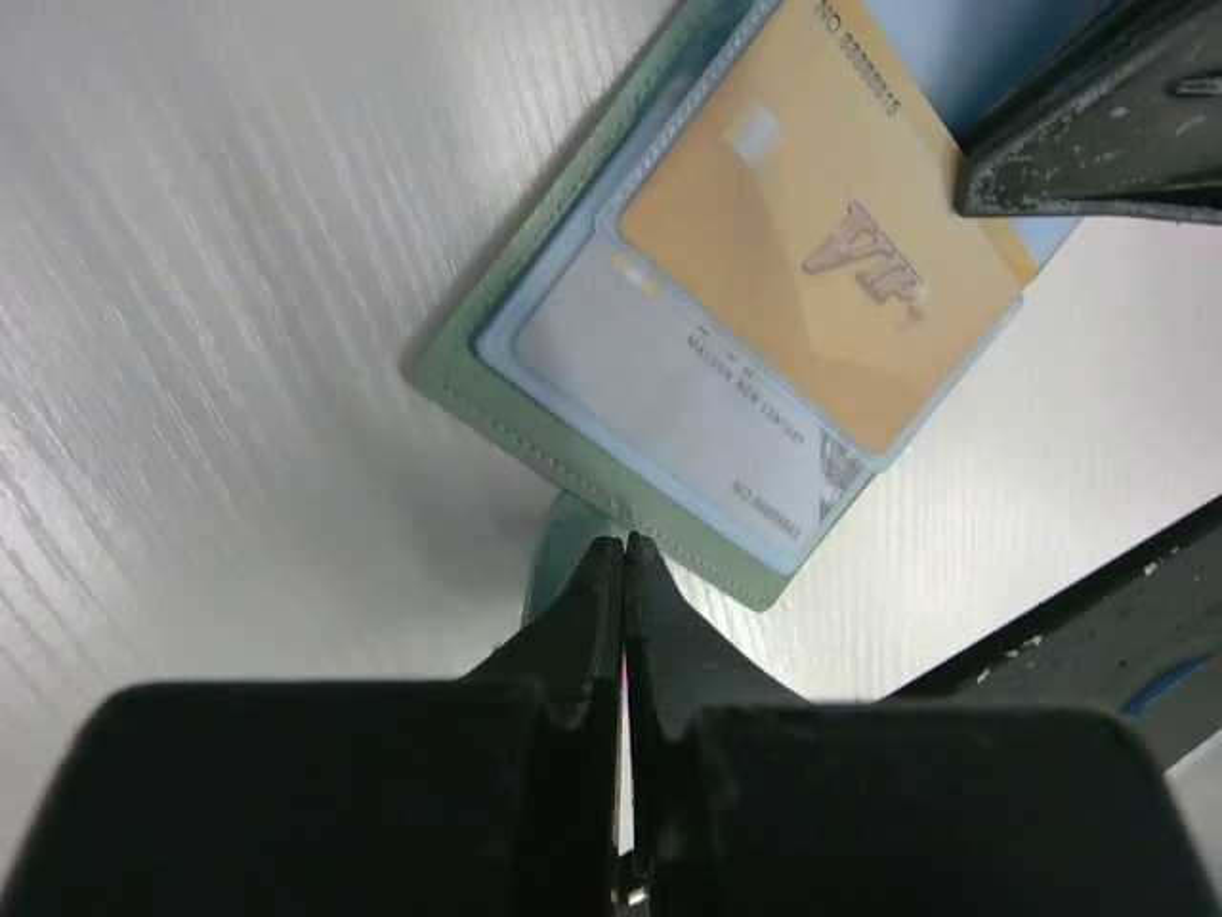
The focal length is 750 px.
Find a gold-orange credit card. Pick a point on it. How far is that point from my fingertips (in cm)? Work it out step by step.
Where the fingertips would meet: at (625, 556), depth ≈ 14.9 cm
Gold-orange credit card: at (795, 211), depth ≈ 13.6 cm
Forward = object depth - fingertip depth = 13.6 - 14.9 = -1.3 cm
Right of the fingertips ≈ 3.1 cm
Down from the fingertips ≈ -6.4 cm
Distance = sqrt(forward^2 + right^2 + down^2) = sqrt((-1.3)^2 + 3.1^2 + (-6.4)^2) = 7.2 cm
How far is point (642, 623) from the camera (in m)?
0.097
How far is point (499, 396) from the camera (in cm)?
13.2
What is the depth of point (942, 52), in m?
0.139
